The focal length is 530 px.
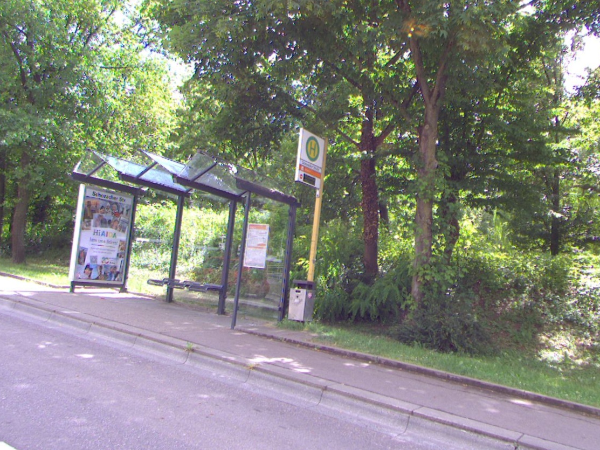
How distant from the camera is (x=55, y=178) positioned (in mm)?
17313

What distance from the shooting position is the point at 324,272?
12.2 m

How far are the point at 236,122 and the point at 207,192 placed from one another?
11.5ft

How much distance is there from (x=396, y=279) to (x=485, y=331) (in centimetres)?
251

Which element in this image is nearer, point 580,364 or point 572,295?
point 580,364

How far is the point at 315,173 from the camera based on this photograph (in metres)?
9.85

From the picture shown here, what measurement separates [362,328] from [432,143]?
4.26m

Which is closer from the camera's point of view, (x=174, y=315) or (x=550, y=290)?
(x=174, y=315)

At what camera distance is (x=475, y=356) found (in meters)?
9.37

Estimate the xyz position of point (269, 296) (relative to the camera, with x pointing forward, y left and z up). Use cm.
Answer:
(1340, 75, -175)

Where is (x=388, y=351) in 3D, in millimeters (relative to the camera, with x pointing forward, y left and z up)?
(7915, -1360, -1846)

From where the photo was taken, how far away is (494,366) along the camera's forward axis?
813cm

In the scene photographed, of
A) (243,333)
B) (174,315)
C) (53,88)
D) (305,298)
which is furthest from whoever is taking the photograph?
(53,88)

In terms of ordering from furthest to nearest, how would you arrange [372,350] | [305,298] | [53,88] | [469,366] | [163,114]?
[163,114] → [53,88] → [305,298] → [372,350] → [469,366]

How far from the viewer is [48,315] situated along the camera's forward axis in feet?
27.7

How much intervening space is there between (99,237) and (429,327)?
7.33m

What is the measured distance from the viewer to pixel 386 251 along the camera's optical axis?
16469mm

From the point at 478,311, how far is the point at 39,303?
25.8 ft

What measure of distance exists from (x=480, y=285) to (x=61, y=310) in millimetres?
9738

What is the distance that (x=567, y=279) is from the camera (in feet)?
42.2

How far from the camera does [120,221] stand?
40.4ft

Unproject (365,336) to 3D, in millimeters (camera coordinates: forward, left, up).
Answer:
(10120, -1283, -2067)

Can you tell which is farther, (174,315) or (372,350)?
(174,315)
